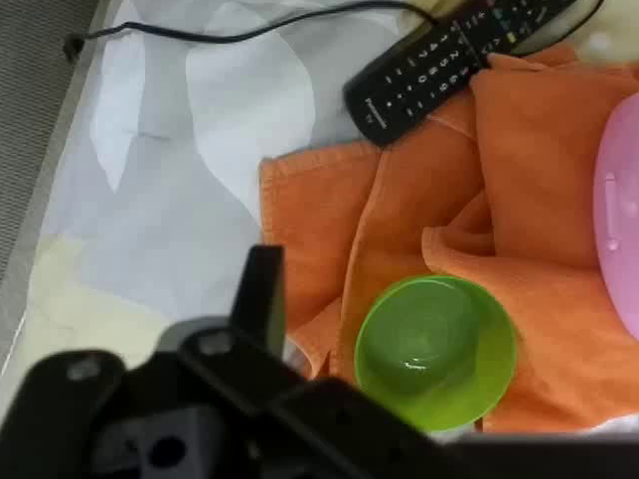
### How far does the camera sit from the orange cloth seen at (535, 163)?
515 millimeters.

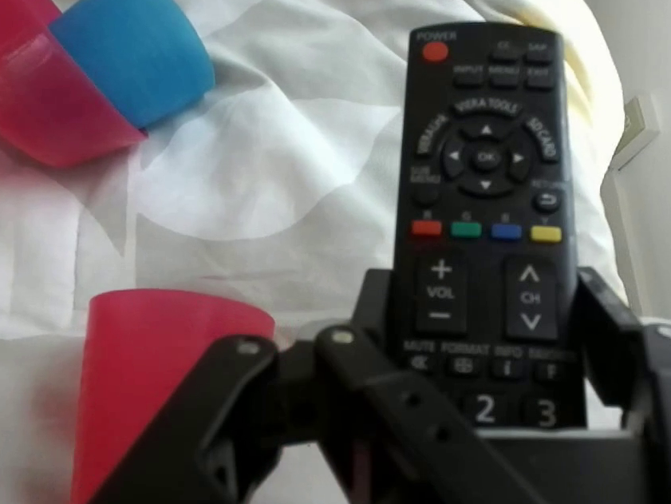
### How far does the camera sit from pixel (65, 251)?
298 millimeters.

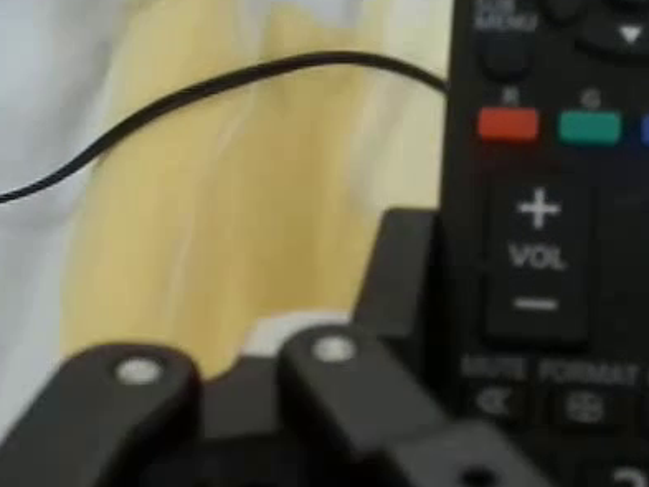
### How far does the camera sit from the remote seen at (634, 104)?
155 millimeters.

